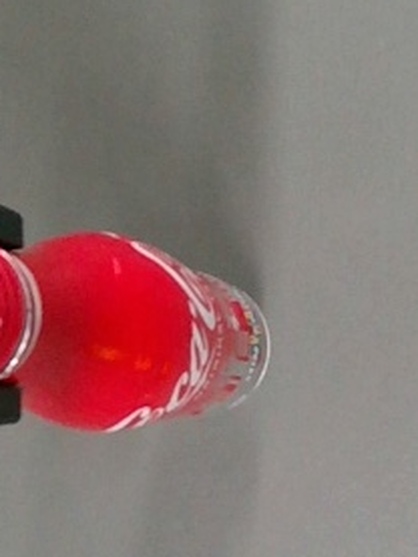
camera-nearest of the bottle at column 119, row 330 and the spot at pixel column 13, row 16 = the bottle at column 119, row 330
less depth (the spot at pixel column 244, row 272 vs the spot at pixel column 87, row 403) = the spot at pixel column 87, row 403
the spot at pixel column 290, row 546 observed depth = 36cm
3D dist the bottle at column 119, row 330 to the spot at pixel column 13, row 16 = 33cm
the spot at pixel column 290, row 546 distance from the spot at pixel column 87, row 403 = 23cm
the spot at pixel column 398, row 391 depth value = 35cm
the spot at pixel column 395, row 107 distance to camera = 37cm
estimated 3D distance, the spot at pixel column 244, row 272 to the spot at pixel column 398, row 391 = 9cm
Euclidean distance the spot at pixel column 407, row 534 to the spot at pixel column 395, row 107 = 20cm
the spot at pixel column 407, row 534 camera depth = 34cm
